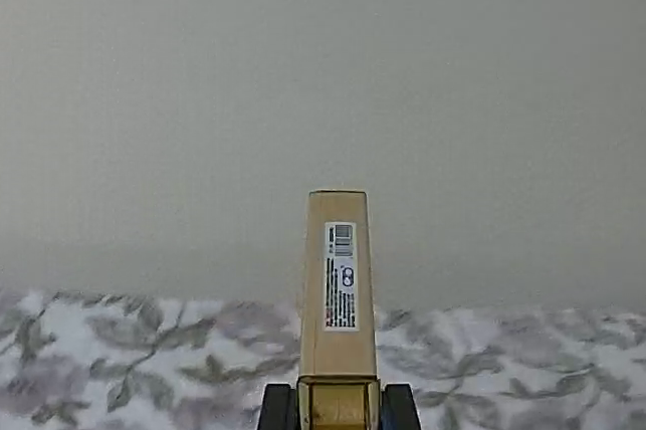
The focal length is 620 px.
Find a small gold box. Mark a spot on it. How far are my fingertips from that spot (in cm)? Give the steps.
Where the fingertips would meet: pixel (328, 405), depth ≈ 13.1 cm
Small gold box: pixel (335, 317), depth ≈ 12.6 cm
Forward = object depth − fingertip depth = 12.6 − 13.1 = -0.5 cm
Right of the fingertips ≈ 0.1 cm
Down from the fingertips ≈ -2.0 cm
Total distance = √(forward² + right² + down²) = √((-0.5)² + 0.1² + (-2.0)²) = 2.1 cm
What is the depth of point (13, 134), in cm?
43.0
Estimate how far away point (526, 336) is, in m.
0.460
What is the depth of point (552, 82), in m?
0.442
